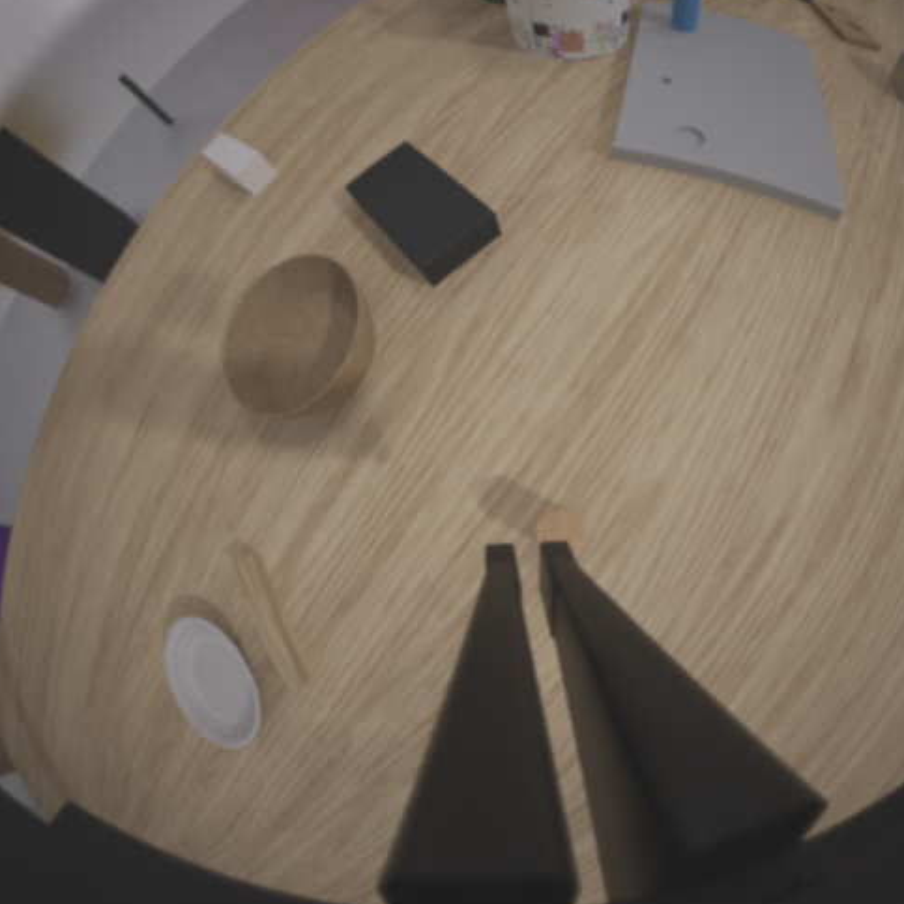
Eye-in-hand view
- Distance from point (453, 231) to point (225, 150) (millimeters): 211
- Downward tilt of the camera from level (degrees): 72
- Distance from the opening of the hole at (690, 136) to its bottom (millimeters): 3
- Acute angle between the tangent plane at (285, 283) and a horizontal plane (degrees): 77
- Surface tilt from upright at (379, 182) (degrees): 90
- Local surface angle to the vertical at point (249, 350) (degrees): 15
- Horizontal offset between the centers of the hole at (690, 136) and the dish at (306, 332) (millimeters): 229
